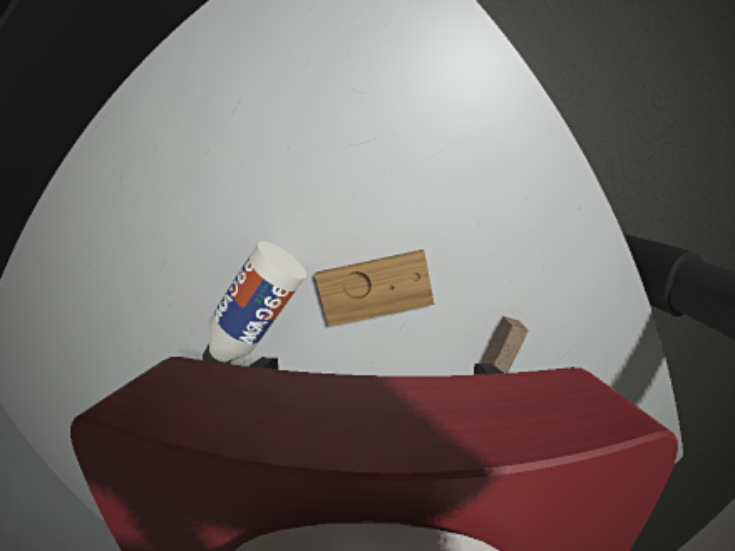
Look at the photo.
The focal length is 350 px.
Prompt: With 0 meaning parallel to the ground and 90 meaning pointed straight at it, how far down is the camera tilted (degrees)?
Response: 75

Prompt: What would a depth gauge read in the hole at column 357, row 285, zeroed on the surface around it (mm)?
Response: 8

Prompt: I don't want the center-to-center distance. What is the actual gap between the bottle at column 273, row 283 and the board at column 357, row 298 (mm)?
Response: 9

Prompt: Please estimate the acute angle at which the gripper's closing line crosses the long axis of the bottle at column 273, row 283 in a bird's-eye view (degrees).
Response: 54

